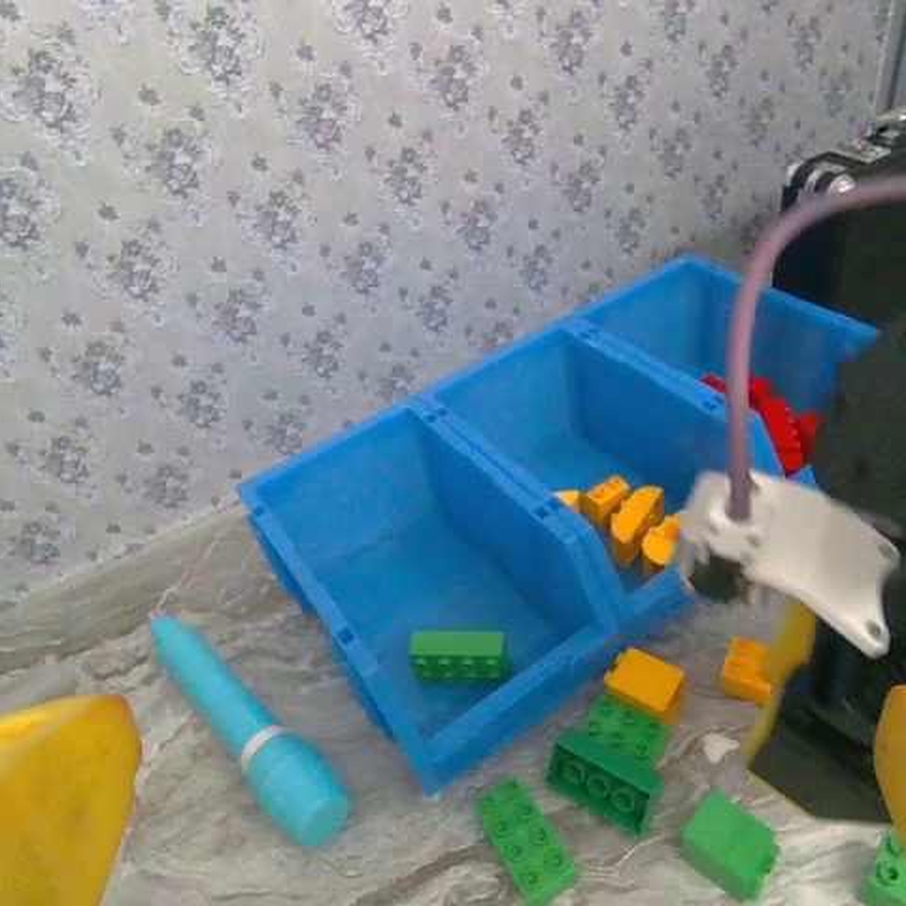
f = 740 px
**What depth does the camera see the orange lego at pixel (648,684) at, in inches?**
It's roughly 18.1 in from the lens.

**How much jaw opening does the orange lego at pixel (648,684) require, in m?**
About 0.046 m across.

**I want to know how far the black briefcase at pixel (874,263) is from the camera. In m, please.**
The camera is 0.592 m from the black briefcase at pixel (874,263).

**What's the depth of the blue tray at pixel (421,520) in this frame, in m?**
Around 0.634 m.

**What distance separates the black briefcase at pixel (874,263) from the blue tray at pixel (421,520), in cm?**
About 42.6 cm.

